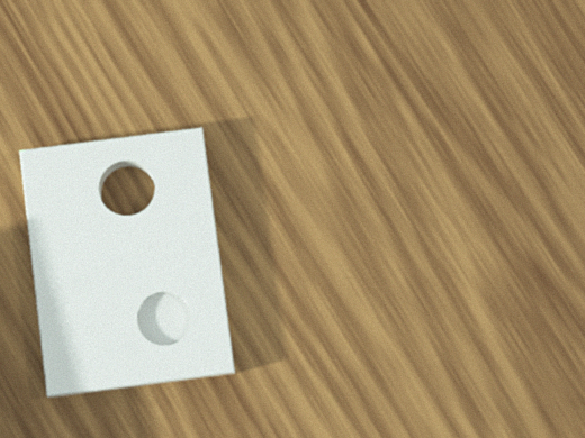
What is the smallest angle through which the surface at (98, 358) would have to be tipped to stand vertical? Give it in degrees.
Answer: About 90°
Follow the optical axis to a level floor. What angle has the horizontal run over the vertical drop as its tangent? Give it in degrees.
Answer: About 12°
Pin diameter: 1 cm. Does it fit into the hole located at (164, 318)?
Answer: Yes
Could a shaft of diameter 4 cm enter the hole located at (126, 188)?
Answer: No
